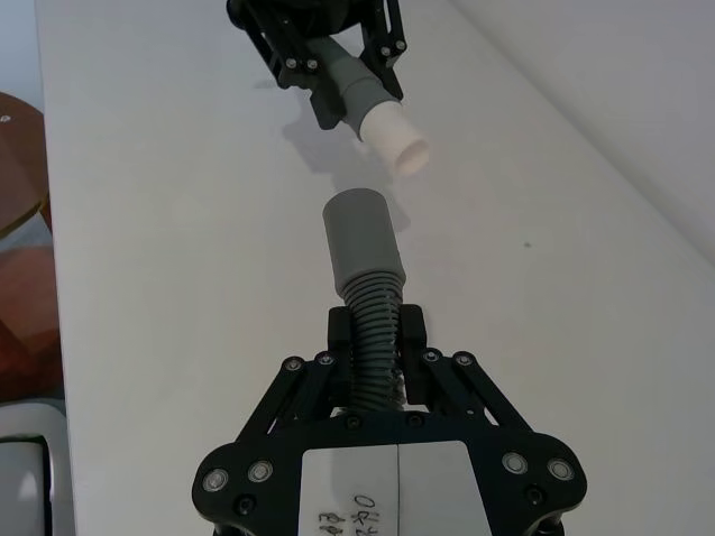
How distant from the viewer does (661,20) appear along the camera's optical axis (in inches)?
13.65

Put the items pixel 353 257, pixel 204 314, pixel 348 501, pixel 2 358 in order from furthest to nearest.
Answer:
1. pixel 2 358
2. pixel 204 314
3. pixel 353 257
4. pixel 348 501

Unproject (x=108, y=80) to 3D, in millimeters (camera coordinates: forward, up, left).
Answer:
(376, 162, 214)

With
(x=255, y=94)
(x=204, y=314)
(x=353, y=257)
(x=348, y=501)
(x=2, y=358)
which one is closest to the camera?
(x=348, y=501)

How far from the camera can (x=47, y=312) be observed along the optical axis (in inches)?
46.20

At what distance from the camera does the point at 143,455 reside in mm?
225

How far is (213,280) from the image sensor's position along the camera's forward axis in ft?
0.928

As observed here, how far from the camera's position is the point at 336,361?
15.0 centimetres

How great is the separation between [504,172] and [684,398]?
0.211 m

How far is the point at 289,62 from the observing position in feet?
0.667

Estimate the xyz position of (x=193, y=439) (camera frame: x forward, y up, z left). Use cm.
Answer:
(23.2, -9.1, 8.7)

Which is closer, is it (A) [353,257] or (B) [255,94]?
(A) [353,257]

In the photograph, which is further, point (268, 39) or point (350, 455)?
point (268, 39)

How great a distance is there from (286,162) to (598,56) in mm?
305

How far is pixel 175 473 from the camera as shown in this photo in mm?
222

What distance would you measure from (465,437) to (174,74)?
0.401 m

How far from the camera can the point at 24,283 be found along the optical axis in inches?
47.69

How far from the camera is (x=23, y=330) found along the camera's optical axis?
3.726ft

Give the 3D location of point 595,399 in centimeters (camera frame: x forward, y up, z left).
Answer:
(28.0, -8.4, -15.2)

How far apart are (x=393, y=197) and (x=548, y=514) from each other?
0.281 meters

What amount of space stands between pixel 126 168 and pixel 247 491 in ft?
0.975

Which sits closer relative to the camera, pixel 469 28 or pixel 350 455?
pixel 350 455

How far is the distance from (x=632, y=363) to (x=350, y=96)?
0.255 meters
